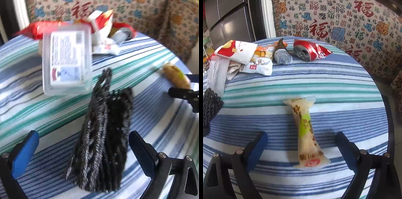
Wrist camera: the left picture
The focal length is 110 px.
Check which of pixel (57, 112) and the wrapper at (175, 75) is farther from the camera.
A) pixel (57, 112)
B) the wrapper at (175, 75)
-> B
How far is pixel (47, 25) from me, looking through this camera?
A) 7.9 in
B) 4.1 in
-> B
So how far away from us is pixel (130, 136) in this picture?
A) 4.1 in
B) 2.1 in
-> A
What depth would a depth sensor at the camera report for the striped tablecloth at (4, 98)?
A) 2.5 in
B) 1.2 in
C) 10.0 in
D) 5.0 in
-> D
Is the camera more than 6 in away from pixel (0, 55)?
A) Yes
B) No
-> A
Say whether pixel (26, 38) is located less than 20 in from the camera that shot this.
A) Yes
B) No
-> A
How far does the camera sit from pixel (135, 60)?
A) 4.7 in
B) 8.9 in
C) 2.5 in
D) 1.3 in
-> B
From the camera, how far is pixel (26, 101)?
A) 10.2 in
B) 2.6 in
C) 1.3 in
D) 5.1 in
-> D
